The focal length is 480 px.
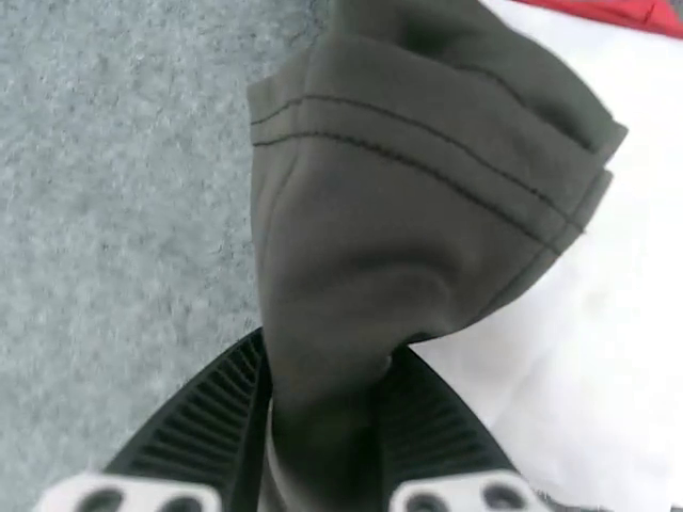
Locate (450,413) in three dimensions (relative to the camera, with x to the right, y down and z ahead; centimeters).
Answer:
(2.0, 3.1, 9.5)

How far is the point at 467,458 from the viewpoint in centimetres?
8.4

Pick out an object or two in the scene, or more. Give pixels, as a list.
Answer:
- red strip (630, 14)

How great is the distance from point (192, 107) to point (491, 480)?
0.801 feet

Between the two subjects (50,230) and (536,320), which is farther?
(50,230)

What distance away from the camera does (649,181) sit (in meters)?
0.169

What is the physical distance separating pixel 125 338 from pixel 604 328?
253 mm

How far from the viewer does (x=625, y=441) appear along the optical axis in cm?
17.5

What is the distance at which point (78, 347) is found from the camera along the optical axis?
294mm

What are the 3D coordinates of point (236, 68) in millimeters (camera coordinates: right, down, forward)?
(-60, -99, 254)

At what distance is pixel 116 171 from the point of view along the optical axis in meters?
0.275

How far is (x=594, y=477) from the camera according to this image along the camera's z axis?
0.581ft

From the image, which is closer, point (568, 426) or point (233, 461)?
point (233, 461)

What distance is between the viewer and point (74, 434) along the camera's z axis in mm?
302

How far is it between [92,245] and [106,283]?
0.92 inches

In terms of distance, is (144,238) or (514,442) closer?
(514,442)

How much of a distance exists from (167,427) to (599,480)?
16.1 cm

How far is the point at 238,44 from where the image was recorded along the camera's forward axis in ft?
0.826
